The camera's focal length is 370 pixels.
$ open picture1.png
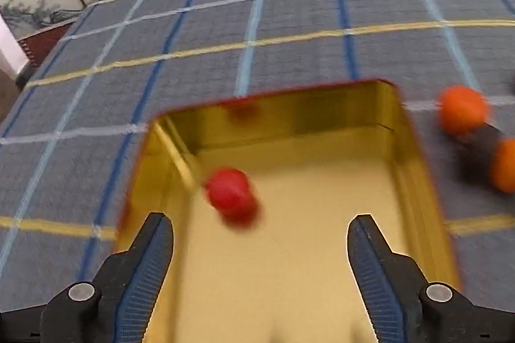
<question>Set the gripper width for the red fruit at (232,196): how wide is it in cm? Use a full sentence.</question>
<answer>The breadth of the red fruit at (232,196) is about 2.9 cm.</answer>
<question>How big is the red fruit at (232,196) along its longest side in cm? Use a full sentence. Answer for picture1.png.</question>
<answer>Measured along its longest side, the red fruit at (232,196) is about 4.4 cm.</answer>
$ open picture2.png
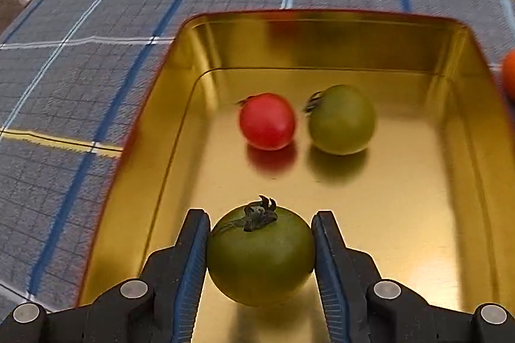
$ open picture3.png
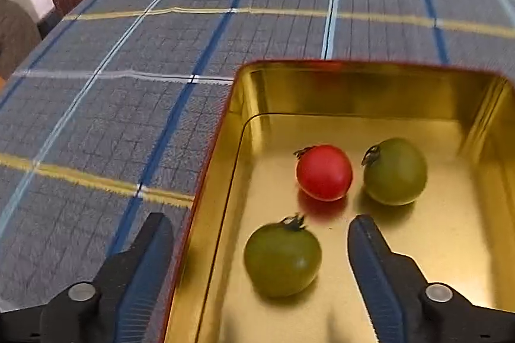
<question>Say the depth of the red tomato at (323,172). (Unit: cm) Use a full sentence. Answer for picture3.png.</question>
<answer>Relative to the camera, the red tomato at (323,172) sits at a depth of 19.0 cm.</answer>
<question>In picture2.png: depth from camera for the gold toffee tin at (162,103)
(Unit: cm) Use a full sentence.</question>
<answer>The image puts the gold toffee tin at (162,103) at a depth of 18.9 cm.</answer>
